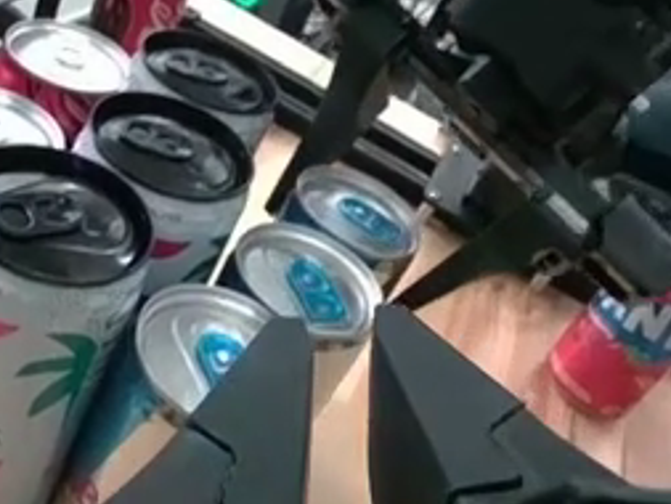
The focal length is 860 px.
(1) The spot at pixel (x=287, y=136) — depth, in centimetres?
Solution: about 74.1 cm
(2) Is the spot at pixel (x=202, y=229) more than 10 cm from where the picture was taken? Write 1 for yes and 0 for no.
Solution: 1
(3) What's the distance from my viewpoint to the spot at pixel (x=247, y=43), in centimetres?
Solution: about 81.2 cm
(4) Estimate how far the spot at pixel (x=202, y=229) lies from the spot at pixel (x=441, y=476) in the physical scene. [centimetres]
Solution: about 19.4 cm
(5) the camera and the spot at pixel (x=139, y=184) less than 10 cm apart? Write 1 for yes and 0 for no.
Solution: 0
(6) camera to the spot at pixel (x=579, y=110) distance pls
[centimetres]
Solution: about 31.8 cm
